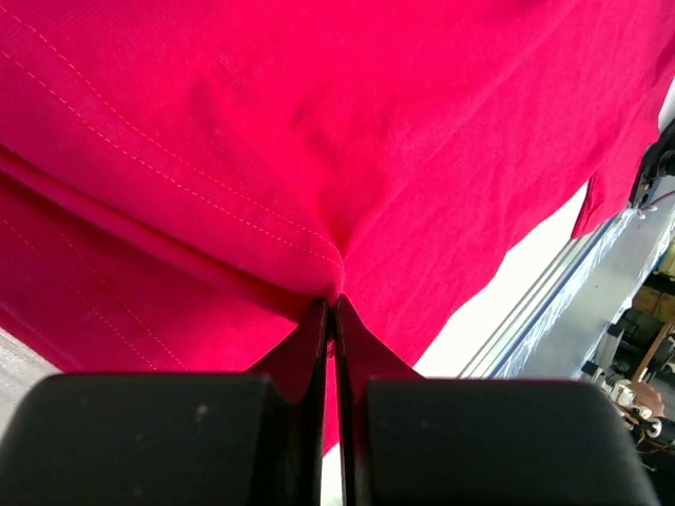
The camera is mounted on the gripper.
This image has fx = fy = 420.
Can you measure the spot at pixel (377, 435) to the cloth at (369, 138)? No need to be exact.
14cm or so.
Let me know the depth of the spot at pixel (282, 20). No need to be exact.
The camera is 12cm from the spot at pixel (282, 20).
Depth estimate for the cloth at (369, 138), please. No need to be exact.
16cm.
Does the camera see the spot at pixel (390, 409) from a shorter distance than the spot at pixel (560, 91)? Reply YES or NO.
YES
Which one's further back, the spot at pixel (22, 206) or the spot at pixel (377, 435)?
Probably the spot at pixel (22, 206).
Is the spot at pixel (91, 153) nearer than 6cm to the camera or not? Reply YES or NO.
NO
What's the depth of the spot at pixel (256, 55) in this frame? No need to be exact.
12cm from the camera.
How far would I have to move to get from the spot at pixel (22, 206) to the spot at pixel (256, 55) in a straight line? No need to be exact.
It's about 7cm.
